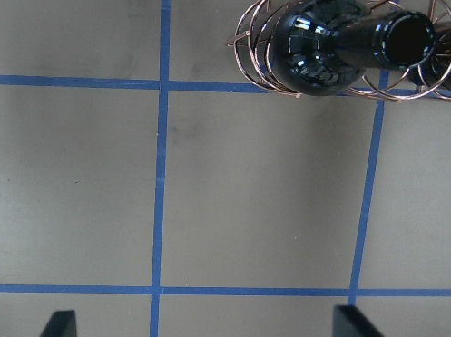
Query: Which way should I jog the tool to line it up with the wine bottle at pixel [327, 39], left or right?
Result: right
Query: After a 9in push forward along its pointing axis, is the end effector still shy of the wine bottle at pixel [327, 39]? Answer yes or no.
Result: no
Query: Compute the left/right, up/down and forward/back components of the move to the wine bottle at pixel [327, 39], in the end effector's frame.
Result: 3.3in right / 4.9in up / 4.4in forward
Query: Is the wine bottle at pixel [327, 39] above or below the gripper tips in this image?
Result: above
